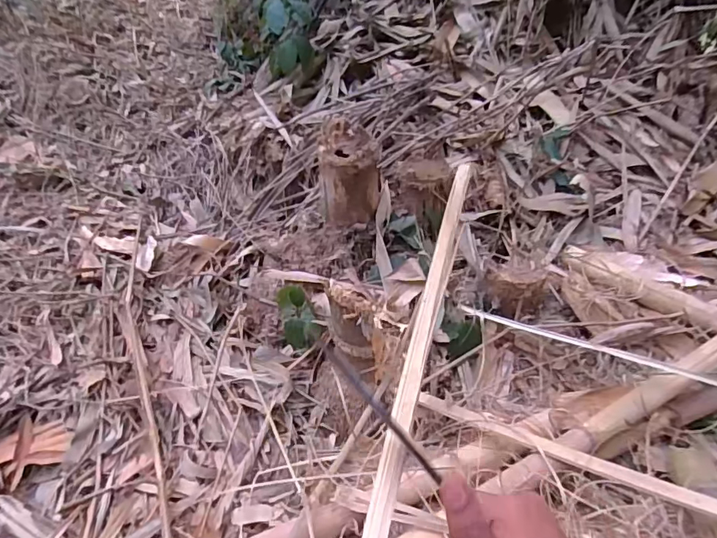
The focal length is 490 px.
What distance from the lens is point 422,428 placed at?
0.816 metres

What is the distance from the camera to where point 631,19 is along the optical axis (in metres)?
1.619

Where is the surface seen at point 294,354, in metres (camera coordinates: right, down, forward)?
(-0.130, 0.175, 1.005)

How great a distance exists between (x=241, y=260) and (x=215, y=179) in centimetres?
34.8

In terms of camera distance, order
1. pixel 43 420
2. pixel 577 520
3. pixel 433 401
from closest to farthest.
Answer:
pixel 577 520, pixel 433 401, pixel 43 420

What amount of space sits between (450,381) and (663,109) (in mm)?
914

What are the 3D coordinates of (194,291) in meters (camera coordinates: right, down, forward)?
(-0.395, 0.054, 1.180)

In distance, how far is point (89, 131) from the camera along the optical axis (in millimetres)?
2062

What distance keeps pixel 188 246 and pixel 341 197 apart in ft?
1.688

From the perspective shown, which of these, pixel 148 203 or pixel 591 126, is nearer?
pixel 591 126

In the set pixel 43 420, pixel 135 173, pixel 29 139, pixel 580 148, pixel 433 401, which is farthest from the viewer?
pixel 29 139

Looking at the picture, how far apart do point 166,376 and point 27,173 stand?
3.541ft

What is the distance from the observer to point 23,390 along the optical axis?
935 millimetres

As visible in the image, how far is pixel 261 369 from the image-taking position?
0.985m

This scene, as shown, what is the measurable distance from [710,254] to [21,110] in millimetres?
2402

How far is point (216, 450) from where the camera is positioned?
866mm

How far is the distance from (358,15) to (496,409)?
139.1 centimetres

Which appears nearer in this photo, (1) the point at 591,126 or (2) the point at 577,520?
(2) the point at 577,520

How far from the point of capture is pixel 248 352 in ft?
3.360

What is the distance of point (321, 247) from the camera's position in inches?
41.81

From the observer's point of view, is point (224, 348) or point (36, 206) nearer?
point (224, 348)

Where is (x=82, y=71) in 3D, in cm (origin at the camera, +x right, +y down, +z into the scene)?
(-136.4, -97.8, 243.0)

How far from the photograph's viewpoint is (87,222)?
4.585 feet
